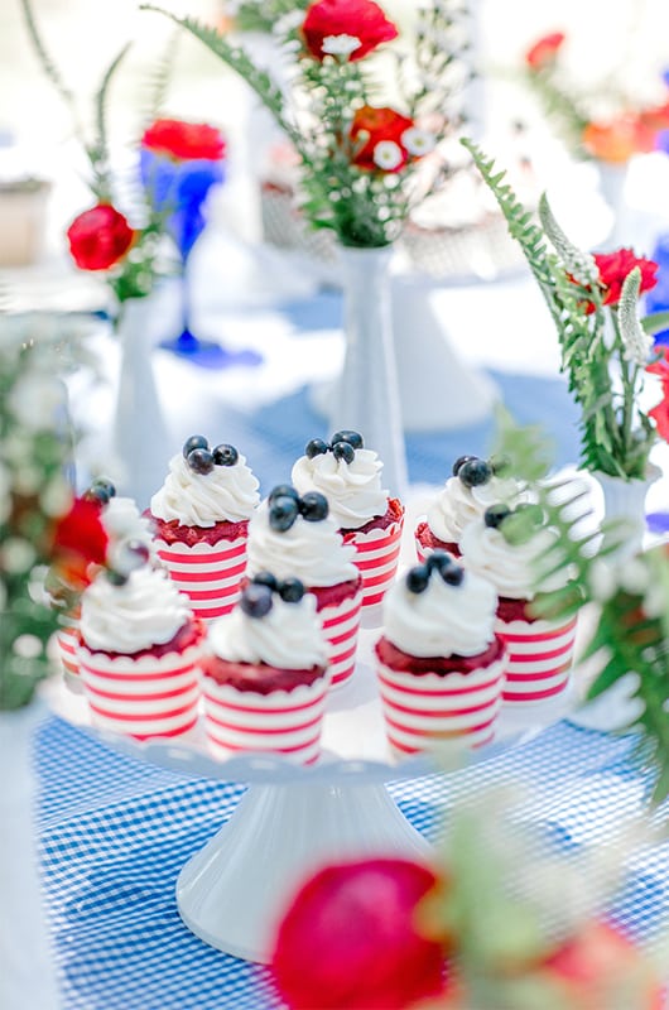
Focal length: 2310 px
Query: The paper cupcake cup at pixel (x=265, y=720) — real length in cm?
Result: about 5.8 cm
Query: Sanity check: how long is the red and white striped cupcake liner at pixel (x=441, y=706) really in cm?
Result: about 5.9 cm
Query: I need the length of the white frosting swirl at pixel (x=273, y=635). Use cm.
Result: about 5.6 cm
